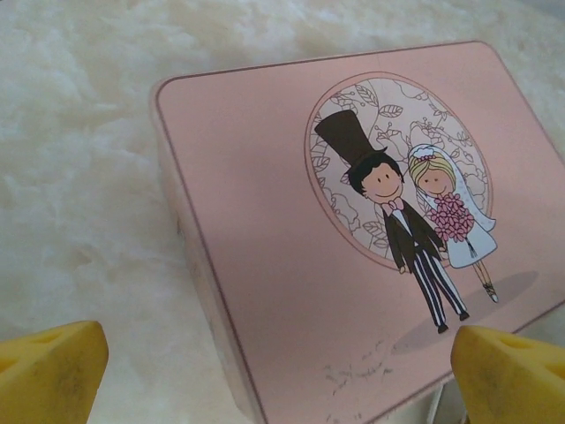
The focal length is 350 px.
> Which is closer: the point at x=311, y=318, the point at x=20, y=306?
A: the point at x=20, y=306
B: the point at x=311, y=318
B
> Give the depth of the point at x=20, y=177 relative to the camera.
A: 0.120 meters
B: 0.212 meters
B
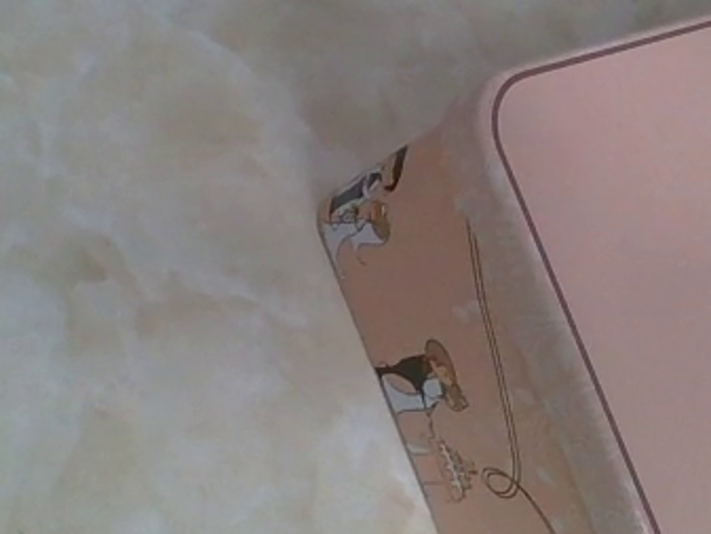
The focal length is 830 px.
> Give the depth of the point at x=174, y=450 relative to the camera.
A: 0.212 meters
B: 0.115 meters
A
